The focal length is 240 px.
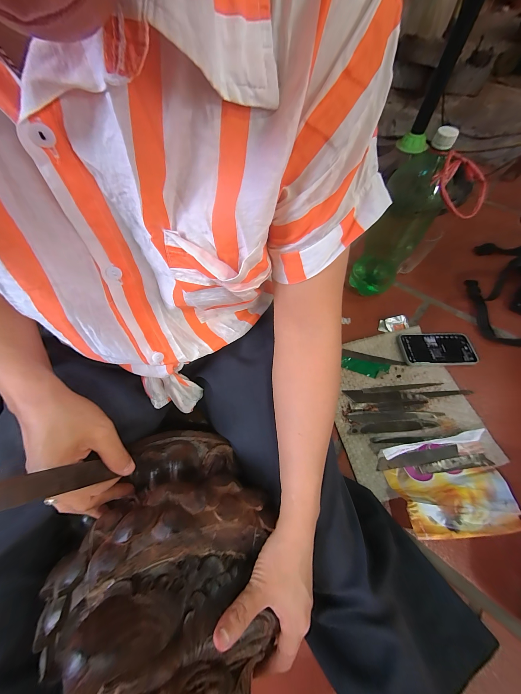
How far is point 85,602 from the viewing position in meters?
0.194

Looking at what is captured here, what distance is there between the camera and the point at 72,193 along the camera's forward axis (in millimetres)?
154

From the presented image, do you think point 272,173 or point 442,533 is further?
point 442,533

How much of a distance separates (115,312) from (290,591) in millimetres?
307

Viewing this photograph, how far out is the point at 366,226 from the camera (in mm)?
188

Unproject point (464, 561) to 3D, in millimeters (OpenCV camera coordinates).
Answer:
(318, 333, 372)

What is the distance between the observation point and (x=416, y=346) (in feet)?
1.792

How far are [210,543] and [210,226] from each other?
0.284 metres

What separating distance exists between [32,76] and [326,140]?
0.150 metres

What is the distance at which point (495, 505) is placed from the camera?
385 mm

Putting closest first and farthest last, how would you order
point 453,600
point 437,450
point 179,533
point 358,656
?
point 179,533 → point 358,656 → point 453,600 → point 437,450

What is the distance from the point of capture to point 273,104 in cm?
14.0

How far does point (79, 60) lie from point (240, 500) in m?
0.333

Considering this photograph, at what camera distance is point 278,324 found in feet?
0.882

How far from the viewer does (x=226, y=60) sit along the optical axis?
0.122m

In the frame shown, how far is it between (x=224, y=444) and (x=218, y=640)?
0.169 meters

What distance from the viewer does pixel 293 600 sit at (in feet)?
0.741

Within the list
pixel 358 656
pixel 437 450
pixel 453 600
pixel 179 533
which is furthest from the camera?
pixel 437 450

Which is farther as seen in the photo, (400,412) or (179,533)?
(400,412)

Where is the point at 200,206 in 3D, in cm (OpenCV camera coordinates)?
(-4.2, -10.0, 16.9)

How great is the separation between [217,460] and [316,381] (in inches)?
6.93

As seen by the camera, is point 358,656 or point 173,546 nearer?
point 173,546

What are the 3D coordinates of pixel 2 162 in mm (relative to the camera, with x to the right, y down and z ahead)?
(-150, -107, 139)
